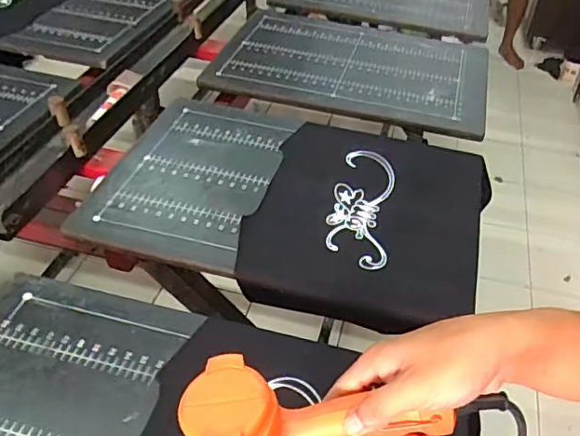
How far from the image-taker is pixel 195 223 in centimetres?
84.0

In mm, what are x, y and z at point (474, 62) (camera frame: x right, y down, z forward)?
(446, -374, 1286)

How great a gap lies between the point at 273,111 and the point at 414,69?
37.4 cm

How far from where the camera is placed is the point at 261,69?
49.04 inches

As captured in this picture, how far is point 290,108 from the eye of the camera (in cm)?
114.9

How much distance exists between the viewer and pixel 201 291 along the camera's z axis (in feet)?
3.39

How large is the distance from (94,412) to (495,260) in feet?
5.97

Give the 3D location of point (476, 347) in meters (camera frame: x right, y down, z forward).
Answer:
(0.122, 0.085, 0.345)

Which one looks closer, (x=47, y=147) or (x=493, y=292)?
(x=47, y=147)

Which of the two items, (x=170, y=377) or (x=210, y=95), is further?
(x=210, y=95)

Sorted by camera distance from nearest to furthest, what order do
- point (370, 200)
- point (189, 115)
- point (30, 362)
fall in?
point (30, 362) → point (370, 200) → point (189, 115)

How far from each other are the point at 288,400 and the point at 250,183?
41.0 centimetres

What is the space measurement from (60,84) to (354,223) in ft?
2.32

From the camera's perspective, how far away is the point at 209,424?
34.9cm

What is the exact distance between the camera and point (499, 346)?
0.34m

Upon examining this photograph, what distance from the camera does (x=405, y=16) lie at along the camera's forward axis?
154.1 centimetres

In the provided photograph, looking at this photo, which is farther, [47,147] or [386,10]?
[386,10]

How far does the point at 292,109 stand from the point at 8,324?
2.224ft

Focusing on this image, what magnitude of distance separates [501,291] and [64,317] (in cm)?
173.7

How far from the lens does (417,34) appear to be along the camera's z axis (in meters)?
1.47

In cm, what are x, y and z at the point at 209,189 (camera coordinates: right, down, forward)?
(-12.9, -4.7, 90.7)

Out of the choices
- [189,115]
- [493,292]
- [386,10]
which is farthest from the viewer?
[493,292]

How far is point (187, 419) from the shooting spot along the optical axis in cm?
35.5
